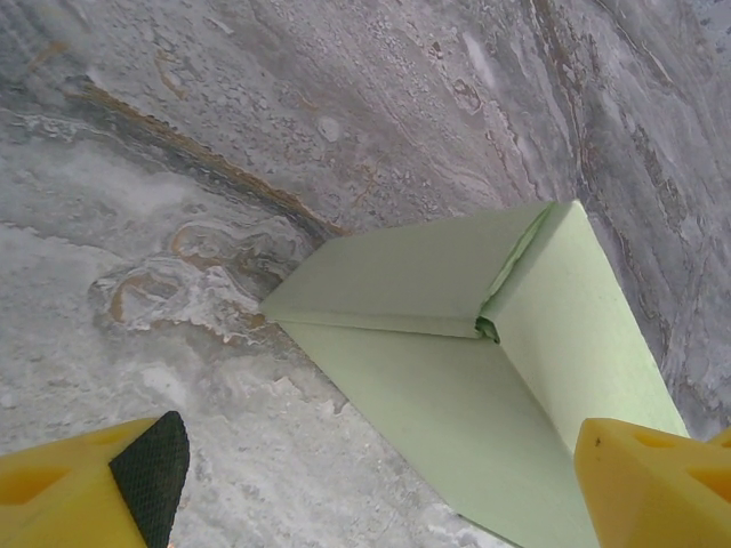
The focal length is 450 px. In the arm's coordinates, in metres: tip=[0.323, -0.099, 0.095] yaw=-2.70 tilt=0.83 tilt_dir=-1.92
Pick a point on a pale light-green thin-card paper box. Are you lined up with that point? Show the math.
Pale light-green thin-card paper box: pixel (481, 331)
Where the gripper would land if lowered straight down: (234, 393)
Error right in the picture ≈ 0.011 m
Error up in the picture ≈ 0.024 m
Picture right, in the arm's axes = (cos(yaw), sin(yaw)) = (cos(-2.70), sin(-2.70)) = (-0.904, -0.427)
Picture up, in the arm's axes = (-sin(yaw), cos(yaw)) = (0.427, -0.904)
Move = error right * picture right + error up * picture up = 0.011 * (-0.904, -0.427) + 0.024 * (0.427, -0.904) = (0.000, -0.026) m
New position = tip + move = (0.323, -0.099) + (0.000, -0.026) = (0.323, -0.125) m
Distance to move = sqrt(0.000^2 + (-0.026)^2) = 0.026 m
Lined up (within 0.02 m)? 0.026 >= 0.02, so no
